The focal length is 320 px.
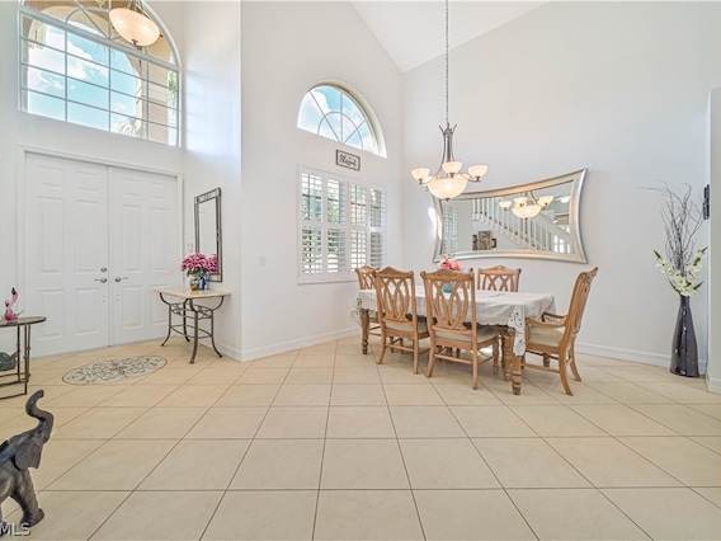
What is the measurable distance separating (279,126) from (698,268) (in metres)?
4.48

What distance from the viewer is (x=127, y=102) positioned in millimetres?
4300

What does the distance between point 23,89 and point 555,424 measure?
6.09 metres

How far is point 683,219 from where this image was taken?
3344 millimetres

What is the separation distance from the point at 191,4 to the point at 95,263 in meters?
3.82

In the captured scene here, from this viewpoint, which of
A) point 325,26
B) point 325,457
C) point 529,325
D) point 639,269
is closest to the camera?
point 325,457

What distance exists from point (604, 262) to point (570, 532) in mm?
3298

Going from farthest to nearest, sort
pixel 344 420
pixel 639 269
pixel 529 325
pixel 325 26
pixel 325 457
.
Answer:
pixel 325 26 > pixel 639 269 > pixel 529 325 > pixel 344 420 > pixel 325 457

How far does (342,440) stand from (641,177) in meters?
4.01

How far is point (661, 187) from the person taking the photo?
346 centimetres

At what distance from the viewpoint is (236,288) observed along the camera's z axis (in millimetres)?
3637

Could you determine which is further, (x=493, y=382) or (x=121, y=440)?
(x=493, y=382)

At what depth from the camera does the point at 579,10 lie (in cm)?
392

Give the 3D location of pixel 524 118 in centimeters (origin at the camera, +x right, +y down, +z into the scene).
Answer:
(214, -199, 436)

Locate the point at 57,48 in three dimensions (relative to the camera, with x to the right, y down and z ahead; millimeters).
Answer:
(-3682, -2688, 3762)

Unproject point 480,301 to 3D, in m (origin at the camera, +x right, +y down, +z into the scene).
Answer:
(1.04, 0.27, 2.90)

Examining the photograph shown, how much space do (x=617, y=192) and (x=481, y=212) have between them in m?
1.51

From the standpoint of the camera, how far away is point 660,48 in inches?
136

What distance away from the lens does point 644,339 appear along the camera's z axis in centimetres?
358

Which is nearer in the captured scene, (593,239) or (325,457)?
(325,457)

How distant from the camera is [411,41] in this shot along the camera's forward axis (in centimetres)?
511

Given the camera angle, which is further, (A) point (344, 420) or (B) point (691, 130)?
(B) point (691, 130)

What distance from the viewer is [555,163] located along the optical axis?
412cm
